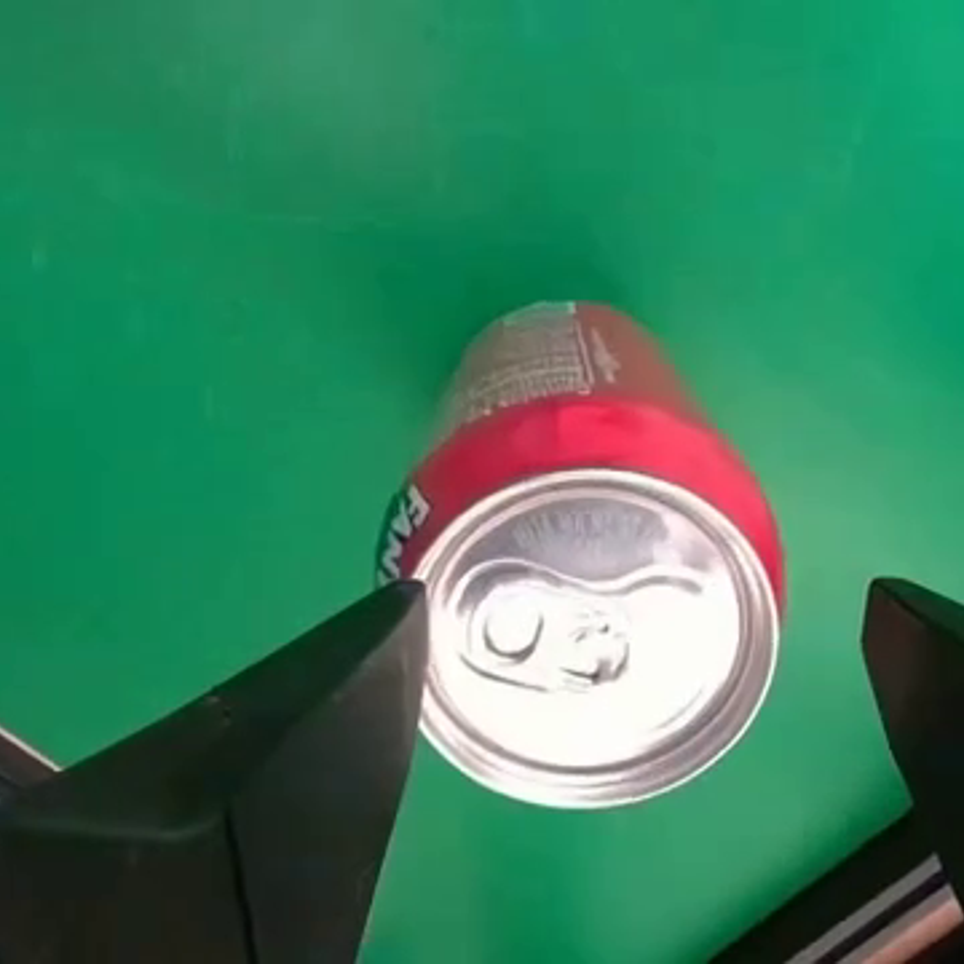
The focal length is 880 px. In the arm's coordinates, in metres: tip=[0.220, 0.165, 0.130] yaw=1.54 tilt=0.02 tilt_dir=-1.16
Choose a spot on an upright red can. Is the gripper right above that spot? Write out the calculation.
Upright red can: at (590, 579)
Where the gripper would land: (658, 571)
Error right in the image: about -0.009 m
Error up in the image: about -0.001 m
Image right, in the arm's axes = (cos(yaw), sin(yaw)) = (cos(1.54), sin(1.54)) = (0.031, 1.000)
Image up, in the arm's axes = (-sin(yaw), cos(yaw)) = (-1.000, 0.031)
Move = error right * image right + error up * image up = -0.009 * (0.031, 1.000) + (-0.001) * (-1.000, 0.031) = (0.001, -0.009) m
New position = tip + move = (0.220, 0.165) + (0.001, -0.009) = (0.221, 0.156) m
Length of the move = sqrt(0.001^2 + (-0.009)^2) = 0.009 m
Lined up (within 0.02 m)? 0.009 < 0.02, so yes
